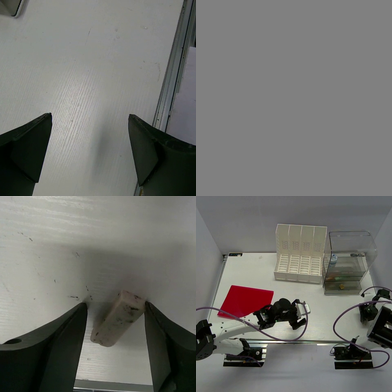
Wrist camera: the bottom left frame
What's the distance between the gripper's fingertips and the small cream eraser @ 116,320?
roughly 0.5 in
